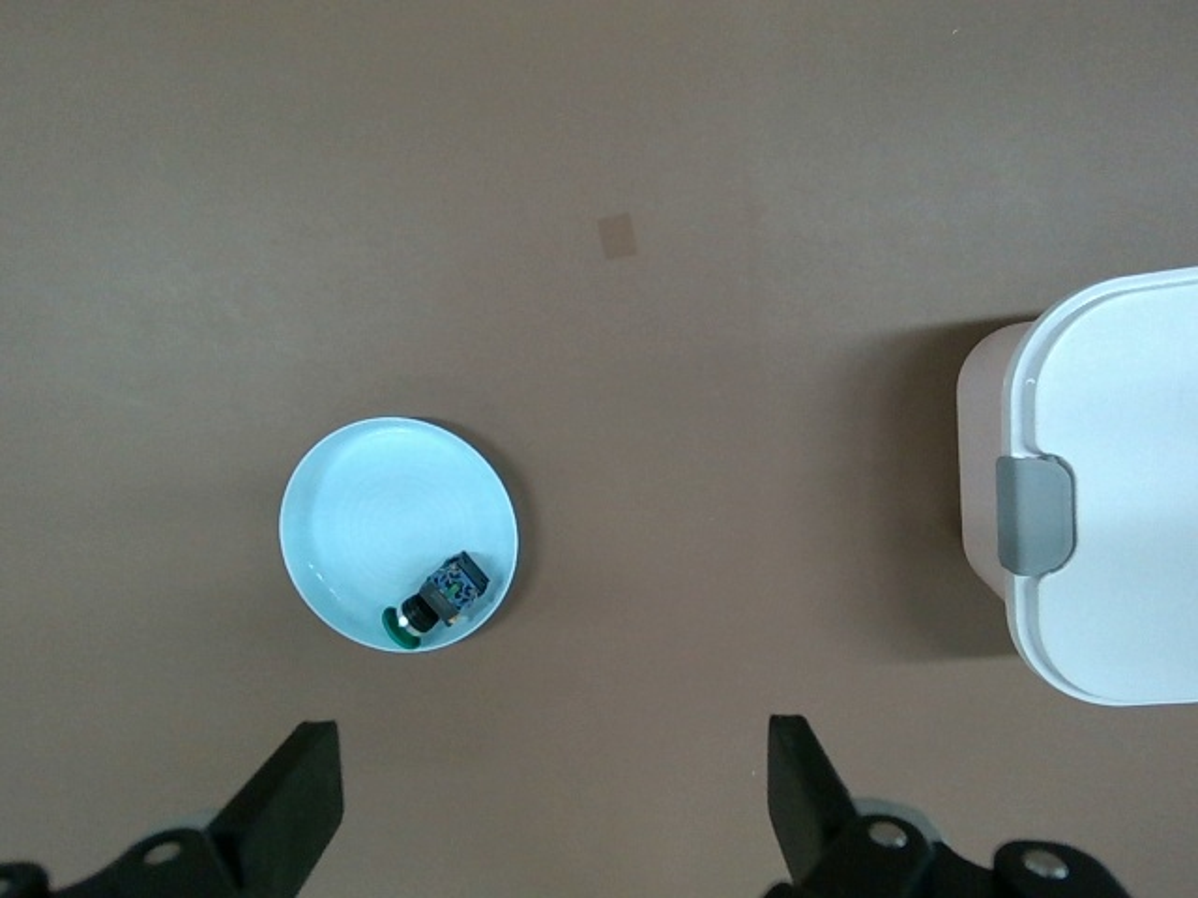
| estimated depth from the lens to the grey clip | 375 millimetres |
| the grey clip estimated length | 64 millimetres |
